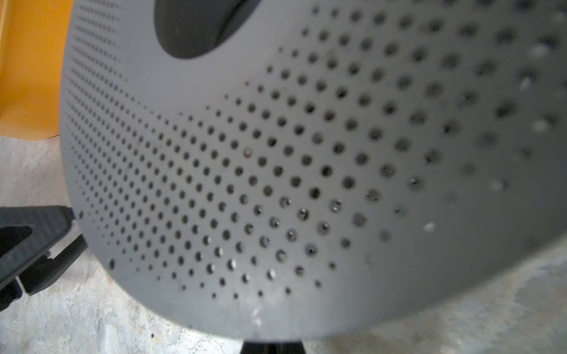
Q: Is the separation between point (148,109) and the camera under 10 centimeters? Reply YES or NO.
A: YES
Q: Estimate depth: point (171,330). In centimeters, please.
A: approx. 14.4 centimeters
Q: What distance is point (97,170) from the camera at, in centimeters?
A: approx. 7.8 centimeters
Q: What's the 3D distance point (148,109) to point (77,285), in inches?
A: approx. 9.7 inches
